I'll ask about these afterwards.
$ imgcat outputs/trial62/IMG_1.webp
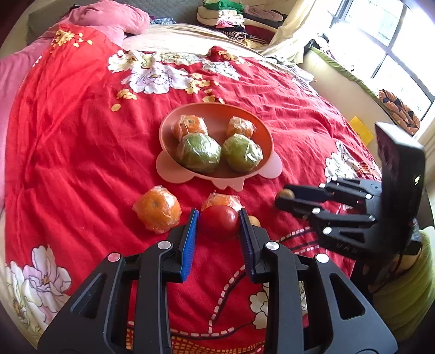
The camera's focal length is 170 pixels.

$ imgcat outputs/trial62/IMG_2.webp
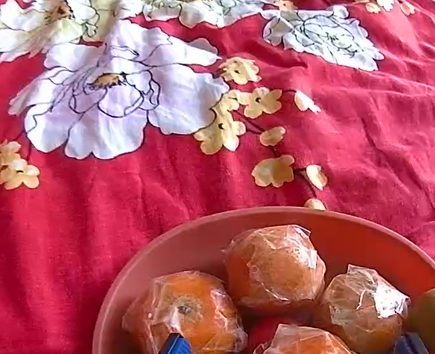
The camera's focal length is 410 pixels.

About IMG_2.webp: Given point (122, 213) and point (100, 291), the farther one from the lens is point (122, 213).
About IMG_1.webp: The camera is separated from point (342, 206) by 0.216 m.
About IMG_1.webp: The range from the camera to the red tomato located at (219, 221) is 0.106 m.
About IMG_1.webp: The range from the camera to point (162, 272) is 0.064 m.
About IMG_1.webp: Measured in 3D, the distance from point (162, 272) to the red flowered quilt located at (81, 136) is 0.219 m.
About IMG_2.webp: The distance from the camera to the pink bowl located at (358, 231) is 0.179 m.
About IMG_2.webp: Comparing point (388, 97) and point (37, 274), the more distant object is point (388, 97).
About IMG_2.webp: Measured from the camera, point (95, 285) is 0.171 m away.
